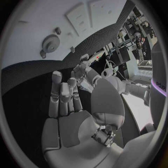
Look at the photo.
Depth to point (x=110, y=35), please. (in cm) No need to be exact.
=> about 28 cm
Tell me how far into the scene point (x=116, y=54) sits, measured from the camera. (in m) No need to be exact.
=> about 0.88 m
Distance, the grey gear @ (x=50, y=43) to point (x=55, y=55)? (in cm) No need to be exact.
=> about 9 cm
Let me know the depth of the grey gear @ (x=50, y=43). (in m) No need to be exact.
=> about 0.10 m
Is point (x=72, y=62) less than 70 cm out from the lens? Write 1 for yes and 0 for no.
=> 1
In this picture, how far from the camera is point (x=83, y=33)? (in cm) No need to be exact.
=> about 16 cm
